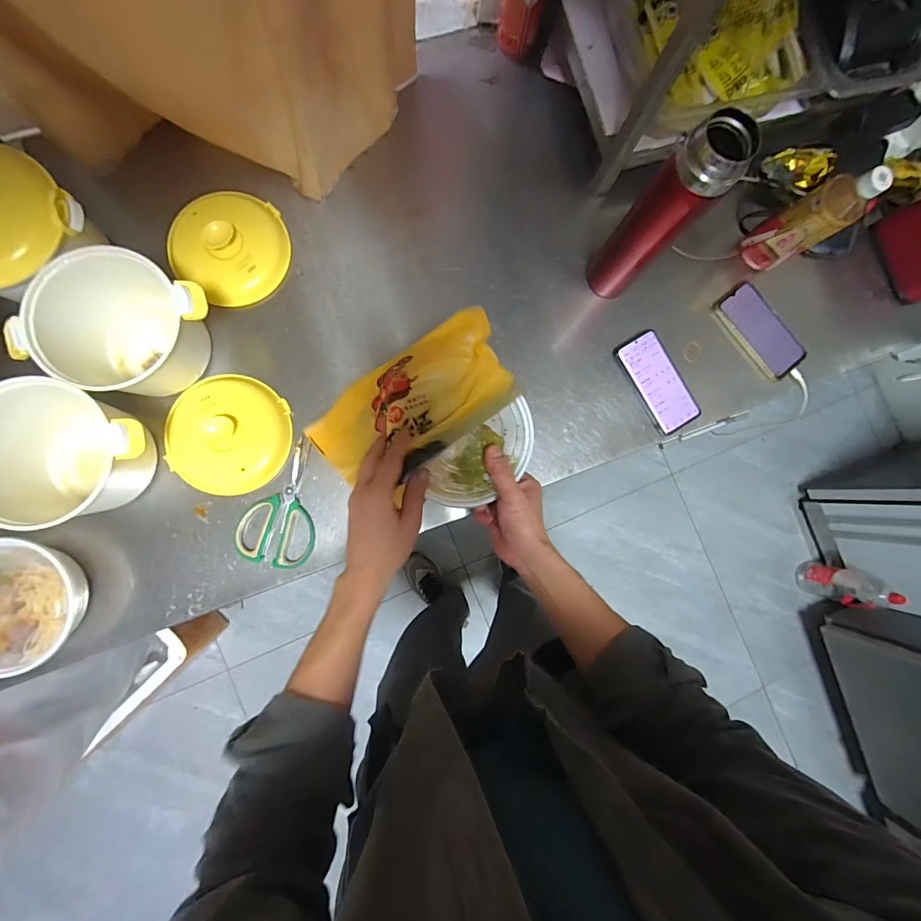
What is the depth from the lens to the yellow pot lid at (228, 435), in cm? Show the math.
Edge pixels: (164, 435), (293, 435)
Physical span across the line of sight ≈ 18.1 cm
Span in pixels = 293 − 164 = 129 px
Focal length ≈ 410 px
Depth = focal length × physical span ÷ span in pixels = 410 × 18.1 ÷ 129 = 57.5 cm
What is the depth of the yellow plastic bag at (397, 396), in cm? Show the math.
Edge pixels: (313, 444), (490, 324)
Physical span across the line of sight ≈ 25.8 cm
Span in pixels = √((490 − 313)² + (444 − 324)²) = 214 px
Depth = focal length × physical span ÷ span in pixels = 410 × 25.8 ÷ 214 = 49.4 cm
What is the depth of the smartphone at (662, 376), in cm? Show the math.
Edge pixels: (630, 339), (684, 427)
Physical span across the line of sight ≈ 16.3 cm
Span in pixels = √((684 − 630)² + (427 − 339)²) = 103 px
Depth = focal length × physical span ÷ span in pixels = 410 × 16.3 ÷ 103 = 64.9 cm
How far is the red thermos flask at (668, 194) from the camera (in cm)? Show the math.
Edge pixels: (753, 118), (587, 284)
Physical span across the line of sight ≈ 30.2 cm
Span in pixels = √((753 − 587)² + (284 − 118)²) = 235 px
Depth = focal length × physical span ÷ span in pixels = 410 × 30.2 ÷ 235 = 52.7 cm
